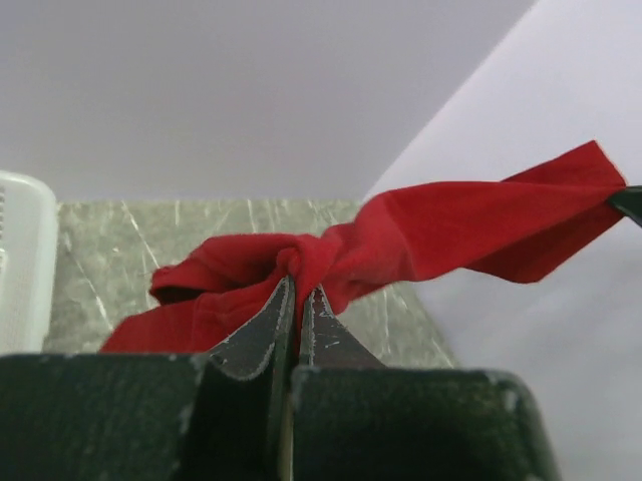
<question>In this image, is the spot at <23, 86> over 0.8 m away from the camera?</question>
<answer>Nope</answer>
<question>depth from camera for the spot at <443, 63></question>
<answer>I'd say 0.741 m.</answer>
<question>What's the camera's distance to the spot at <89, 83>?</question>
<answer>About 0.463 m.</answer>
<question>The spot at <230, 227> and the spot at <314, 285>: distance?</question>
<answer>Roughly 0.609 m in a straight line.</answer>
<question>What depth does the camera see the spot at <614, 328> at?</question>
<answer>Approximately 0.662 m.</answer>
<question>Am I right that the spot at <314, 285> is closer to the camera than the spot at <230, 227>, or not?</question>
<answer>Yep</answer>
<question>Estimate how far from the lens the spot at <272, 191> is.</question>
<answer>It's roughly 0.826 m from the lens.</answer>
